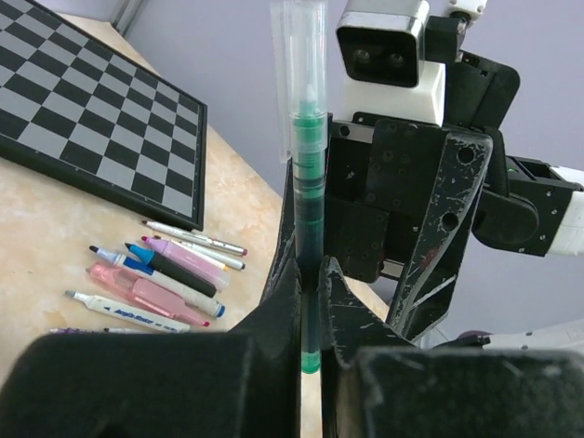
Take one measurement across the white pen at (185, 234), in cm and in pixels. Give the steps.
Real size ≈ 13.1 cm
Edge pixels: (142, 223), (247, 252)
Apparent size = √((247 - 142)² + (252 - 223)²) = 109 px
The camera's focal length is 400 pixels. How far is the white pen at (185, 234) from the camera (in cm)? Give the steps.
Distance from the camera = focal length · real size / apparent size = 400 · 13.1 / 109 = 48.1 cm
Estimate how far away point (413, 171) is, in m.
0.217
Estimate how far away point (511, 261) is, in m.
0.664
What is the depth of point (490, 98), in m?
0.268
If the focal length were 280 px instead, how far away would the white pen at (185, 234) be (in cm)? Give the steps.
Distance from the camera = focal length · real size / apparent size = 280 · 13.1 / 109 = 33.7 cm
